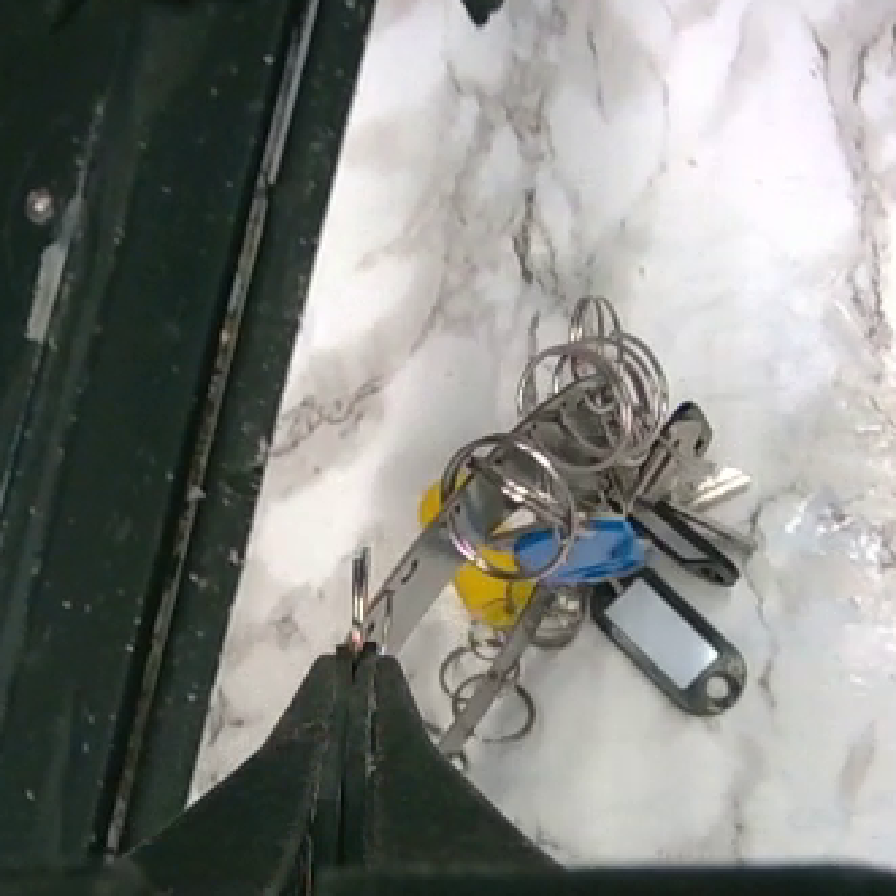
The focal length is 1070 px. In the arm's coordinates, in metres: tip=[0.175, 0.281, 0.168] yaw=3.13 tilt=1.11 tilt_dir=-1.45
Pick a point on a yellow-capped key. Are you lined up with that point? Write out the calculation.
Yellow-capped key: at (494, 602)
Spot straight below the gripper: (528, 730)
Error right in the image ≈ -0.006 m
Error up in the image ≈ 0.035 m
Image right, in the arm's axes = (cos(yaw), sin(yaw)) = (cos(3.13), sin(3.13)) = (-1.000, 0.012)
Image up, in the arm's axes = (-sin(yaw), cos(yaw)) = (-0.012, -1.000)
Move = error right × image right + error up × image up = -0.006 × (-1.000, 0.012) + 0.035 × (-0.012, -1.000) = (0.006, -0.035) m
Target = tip + move = (0.175, 0.281) + (0.006, -0.035) = (0.181, 0.246) m
Length of the move = √(0.006² + (-0.035)²) = 0.036 m
Lined up (within 0.02 m)? 0.036 ≥ 0.02, so no
